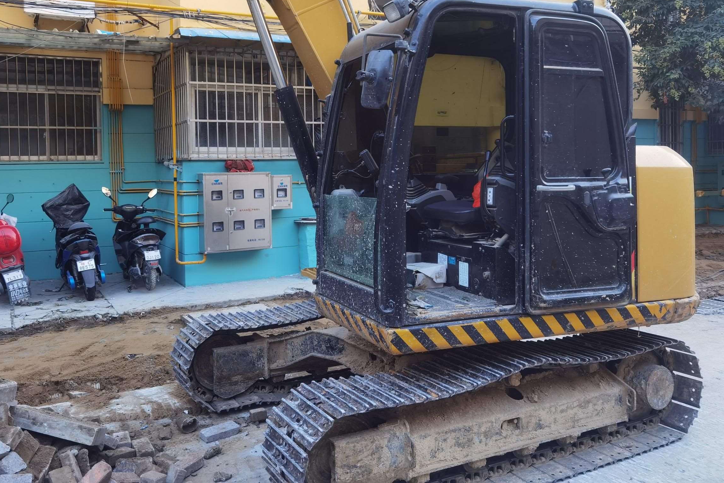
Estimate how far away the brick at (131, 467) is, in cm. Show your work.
Edges: (114, 467), (153, 466)
True size: about 20.5 cm
Apparent size = sqrt((153 - 114)^2 + (467 - 466)^2) = 39 px
Focal length: about 630 px
Distance = focal length * true size / apparent size = 630 * 20.5 / 39 = 331.2 cm
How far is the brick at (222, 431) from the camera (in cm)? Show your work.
Edges: (199, 437), (239, 425)
True size: about 25.7 cm
Apparent size = sqrt((239 - 199)^2 + (437 - 425)^2) = 42 px
Distance = focal length * true size / apparent size = 630 * 25.7 / 42 = 385.5 cm
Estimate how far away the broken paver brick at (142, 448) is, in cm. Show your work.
Edges: (132, 447), (153, 447)
True size: about 11.7 cm
Apparent size = 153 - 132 = 21 px
Distance = focal length * true size / apparent size = 630 * 11.7 / 21 = 351.0 cm
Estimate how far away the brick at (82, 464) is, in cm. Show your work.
Edges: (81, 448), (83, 474)
True size: about 13.6 cm
Apparent size = sqrt((83 - 81)^2 + (474 - 448)^2) = 26 px
Distance = focal length * true size / apparent size = 630 * 13.6 / 26 = 329.5 cm
